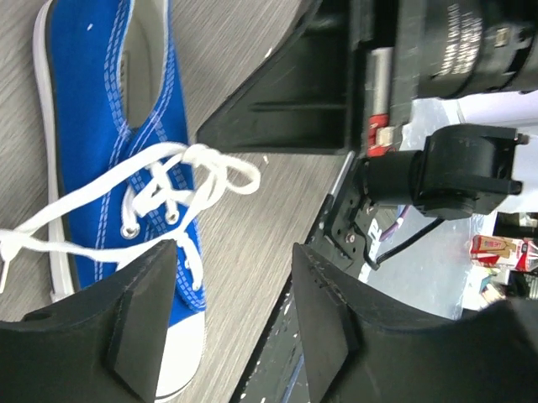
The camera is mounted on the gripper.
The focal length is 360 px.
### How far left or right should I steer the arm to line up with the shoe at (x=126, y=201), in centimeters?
left 5.5 cm

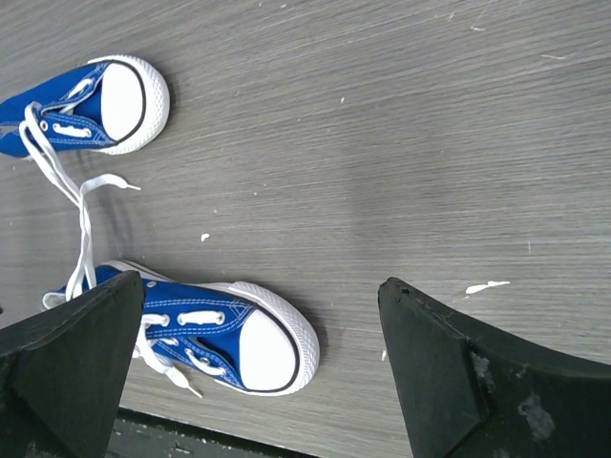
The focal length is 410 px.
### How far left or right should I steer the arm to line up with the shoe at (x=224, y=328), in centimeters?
left 3.1 cm

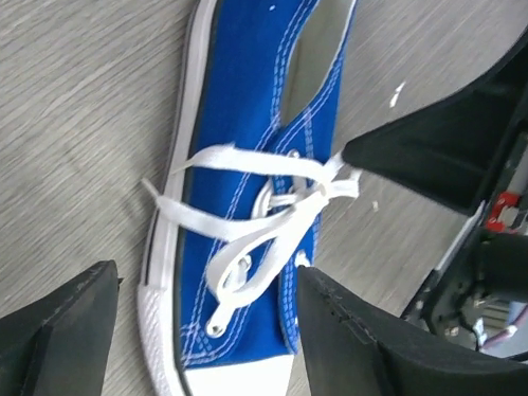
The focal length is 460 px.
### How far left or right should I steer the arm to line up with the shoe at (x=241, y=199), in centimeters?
right 1.7 cm

